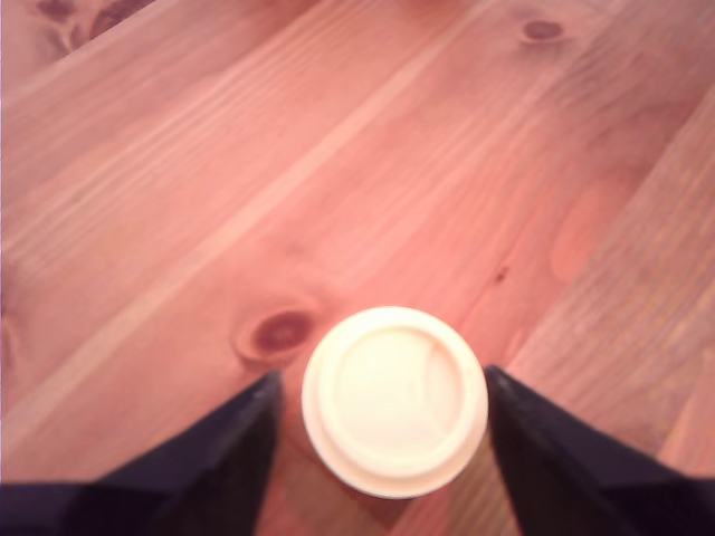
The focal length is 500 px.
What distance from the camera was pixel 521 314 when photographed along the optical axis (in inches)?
5.97

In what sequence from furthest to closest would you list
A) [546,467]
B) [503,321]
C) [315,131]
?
[315,131]
[503,321]
[546,467]

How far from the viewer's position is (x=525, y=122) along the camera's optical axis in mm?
182

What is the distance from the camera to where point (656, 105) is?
18.9 centimetres

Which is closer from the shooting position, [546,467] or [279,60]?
[546,467]

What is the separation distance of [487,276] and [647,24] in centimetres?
14.0

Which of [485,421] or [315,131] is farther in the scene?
[315,131]

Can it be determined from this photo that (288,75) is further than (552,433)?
Yes

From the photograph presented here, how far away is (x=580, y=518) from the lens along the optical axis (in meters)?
0.079

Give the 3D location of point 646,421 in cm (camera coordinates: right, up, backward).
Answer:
(7.9, -4.1, -14.0)

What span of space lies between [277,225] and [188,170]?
0.118 ft

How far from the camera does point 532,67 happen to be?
0.194m

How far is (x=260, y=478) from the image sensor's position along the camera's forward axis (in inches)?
4.30

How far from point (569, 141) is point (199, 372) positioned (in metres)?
0.146

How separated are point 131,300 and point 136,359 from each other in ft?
0.058

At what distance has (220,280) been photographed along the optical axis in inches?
5.93

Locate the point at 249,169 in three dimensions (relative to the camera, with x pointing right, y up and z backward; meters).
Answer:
(-0.037, 0.034, -0.168)

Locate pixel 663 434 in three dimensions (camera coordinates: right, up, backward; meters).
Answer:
(0.083, -0.045, -0.139)

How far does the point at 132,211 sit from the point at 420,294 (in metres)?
0.093

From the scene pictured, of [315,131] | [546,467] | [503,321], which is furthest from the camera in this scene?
[315,131]

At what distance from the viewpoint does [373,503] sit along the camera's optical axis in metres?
0.128

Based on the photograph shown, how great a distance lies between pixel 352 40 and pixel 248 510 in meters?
0.167

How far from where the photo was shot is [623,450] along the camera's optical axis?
0.276 ft
